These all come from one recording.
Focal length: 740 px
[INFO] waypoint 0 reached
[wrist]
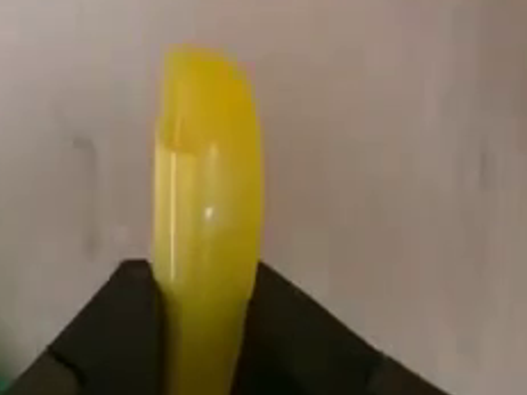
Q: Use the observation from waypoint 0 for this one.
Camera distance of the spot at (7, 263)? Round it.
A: Roughly 4 in.
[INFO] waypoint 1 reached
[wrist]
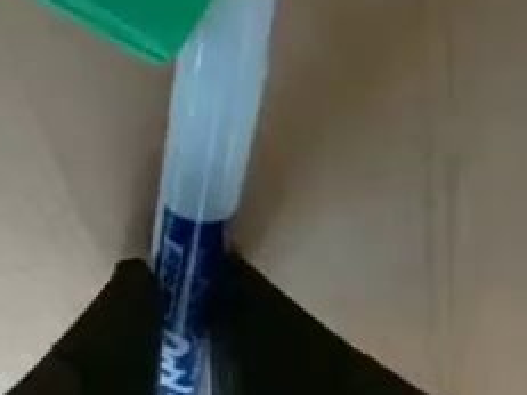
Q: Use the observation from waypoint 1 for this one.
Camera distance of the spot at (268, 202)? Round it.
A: It's about 4 in away.
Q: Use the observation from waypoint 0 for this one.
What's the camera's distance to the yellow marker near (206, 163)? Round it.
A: Approximately 3 in.
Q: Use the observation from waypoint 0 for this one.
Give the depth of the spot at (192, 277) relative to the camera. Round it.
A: Roughly 3 in.
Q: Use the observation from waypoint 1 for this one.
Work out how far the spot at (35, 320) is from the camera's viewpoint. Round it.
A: I'd estimate 5 in.
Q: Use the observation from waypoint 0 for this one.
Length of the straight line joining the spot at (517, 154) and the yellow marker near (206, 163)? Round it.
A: Around 2 in, point to point.
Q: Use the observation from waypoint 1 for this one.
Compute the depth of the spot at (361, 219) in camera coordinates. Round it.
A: Roughly 4 in from the viewpoint.
